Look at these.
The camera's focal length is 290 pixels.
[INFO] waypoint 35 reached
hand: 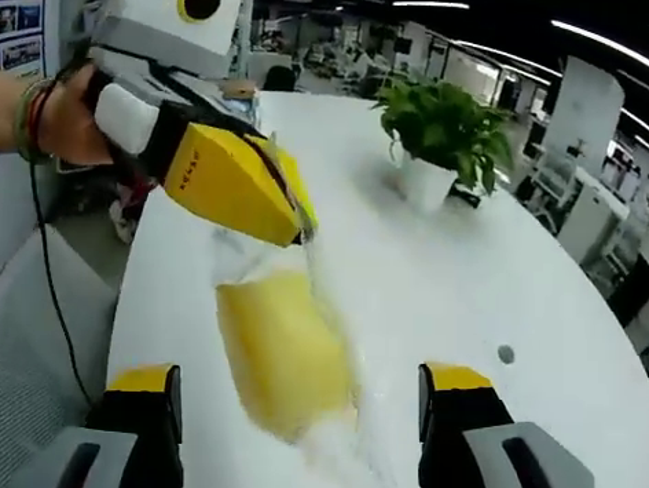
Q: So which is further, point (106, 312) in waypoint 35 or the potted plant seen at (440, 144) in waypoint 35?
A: the potted plant seen at (440, 144) in waypoint 35
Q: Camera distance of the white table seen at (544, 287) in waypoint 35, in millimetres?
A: 572 mm
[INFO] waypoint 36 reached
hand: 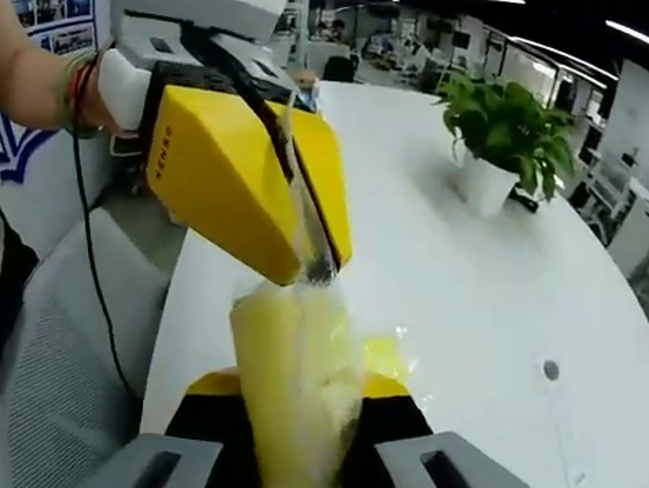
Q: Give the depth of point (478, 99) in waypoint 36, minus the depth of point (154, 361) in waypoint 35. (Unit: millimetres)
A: 215 mm
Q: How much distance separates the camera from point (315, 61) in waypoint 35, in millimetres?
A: 5387 mm
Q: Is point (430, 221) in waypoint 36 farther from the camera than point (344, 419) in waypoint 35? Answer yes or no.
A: yes
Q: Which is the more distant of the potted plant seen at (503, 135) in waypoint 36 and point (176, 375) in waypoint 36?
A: the potted plant seen at (503, 135) in waypoint 36
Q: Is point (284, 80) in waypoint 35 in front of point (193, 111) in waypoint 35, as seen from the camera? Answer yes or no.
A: no
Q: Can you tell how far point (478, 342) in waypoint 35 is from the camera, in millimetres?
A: 424 mm
